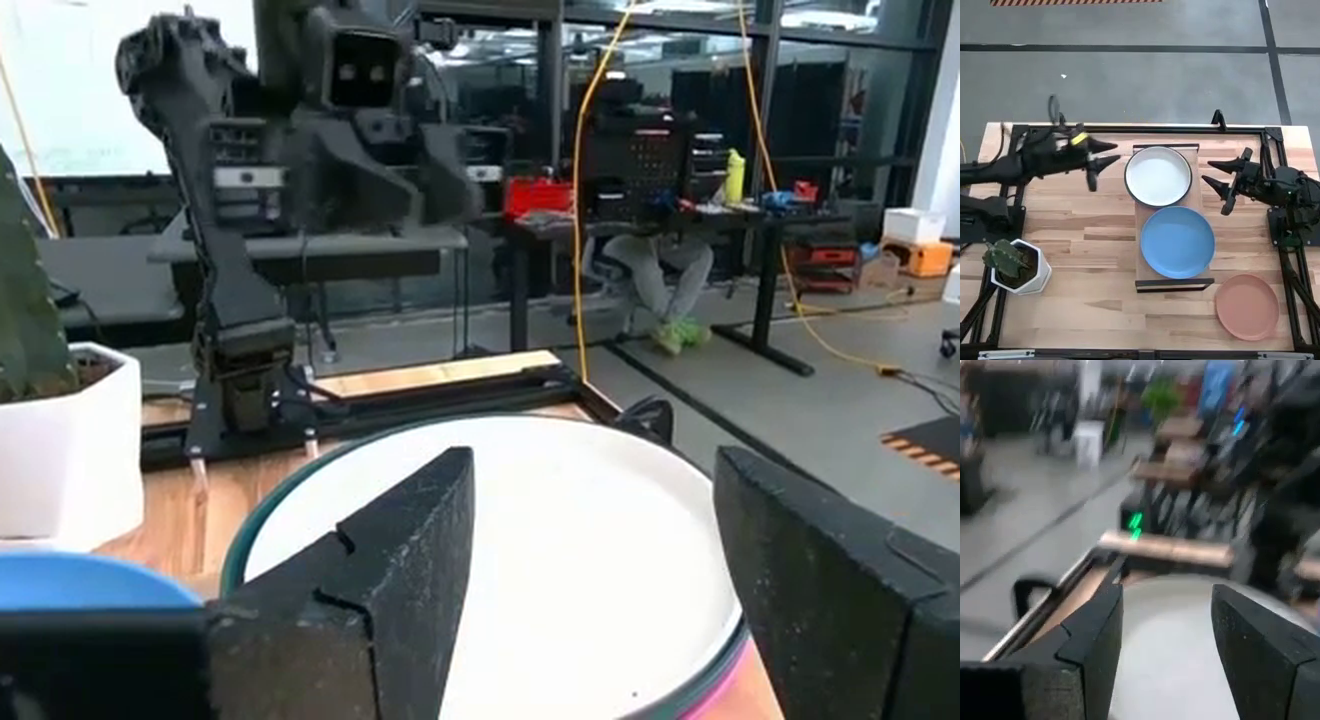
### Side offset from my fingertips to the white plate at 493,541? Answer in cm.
3.4cm to the left

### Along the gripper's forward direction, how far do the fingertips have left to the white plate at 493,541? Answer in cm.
15.0cm

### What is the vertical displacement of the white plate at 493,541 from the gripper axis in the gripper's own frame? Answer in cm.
12.3cm down

